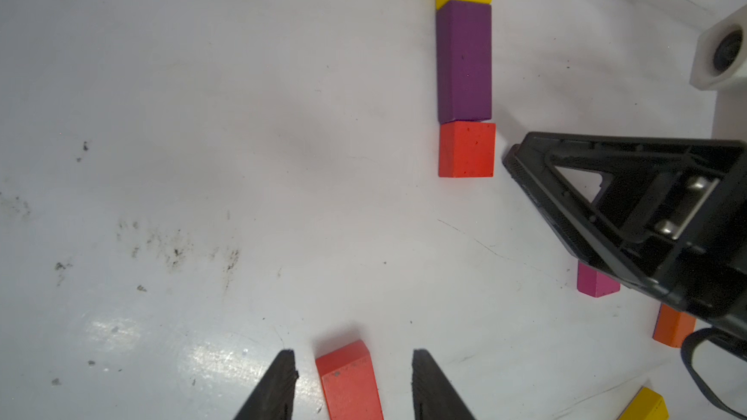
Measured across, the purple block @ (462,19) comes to 3.1 centimeters.
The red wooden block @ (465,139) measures 3.2 centimeters across.
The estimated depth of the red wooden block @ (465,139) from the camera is 16.3 centimeters.
